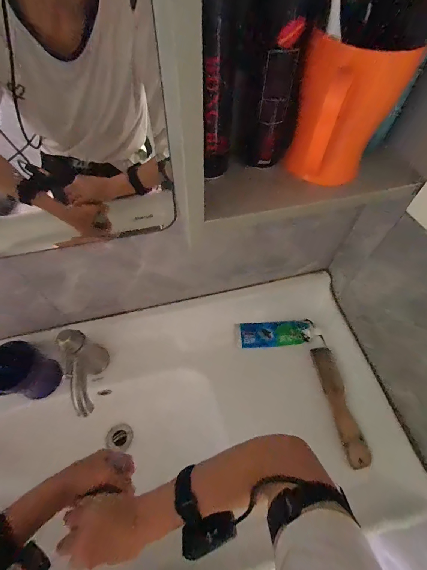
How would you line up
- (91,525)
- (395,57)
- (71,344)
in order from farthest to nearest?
1. (71,344)
2. (91,525)
3. (395,57)

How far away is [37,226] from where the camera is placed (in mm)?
848

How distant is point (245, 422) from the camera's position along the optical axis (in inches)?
24.30

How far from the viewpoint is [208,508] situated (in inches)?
13.87

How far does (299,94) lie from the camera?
10.38 inches

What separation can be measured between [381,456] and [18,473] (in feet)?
2.365

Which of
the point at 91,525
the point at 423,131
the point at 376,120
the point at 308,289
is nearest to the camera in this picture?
the point at 376,120

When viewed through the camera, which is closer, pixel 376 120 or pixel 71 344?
pixel 376 120

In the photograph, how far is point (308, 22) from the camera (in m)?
0.219

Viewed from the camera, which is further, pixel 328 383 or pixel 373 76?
pixel 328 383

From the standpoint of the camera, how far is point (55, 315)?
1.866 feet

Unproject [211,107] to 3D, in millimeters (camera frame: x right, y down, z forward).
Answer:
(-2, -151, 246)

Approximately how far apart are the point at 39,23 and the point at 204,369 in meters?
0.740

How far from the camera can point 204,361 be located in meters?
0.655

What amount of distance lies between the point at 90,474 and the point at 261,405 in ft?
1.162

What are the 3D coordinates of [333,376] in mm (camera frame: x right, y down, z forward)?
(253, 192, 609)

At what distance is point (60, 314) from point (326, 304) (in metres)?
0.572

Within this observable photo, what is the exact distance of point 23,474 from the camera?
598mm

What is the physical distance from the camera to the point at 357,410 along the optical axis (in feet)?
1.958

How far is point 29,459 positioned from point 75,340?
0.310 metres

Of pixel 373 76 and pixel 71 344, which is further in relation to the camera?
pixel 71 344

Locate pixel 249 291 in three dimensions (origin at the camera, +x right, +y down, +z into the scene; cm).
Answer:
(8.4, 1.6, 67.5)

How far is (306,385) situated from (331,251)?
29.7cm
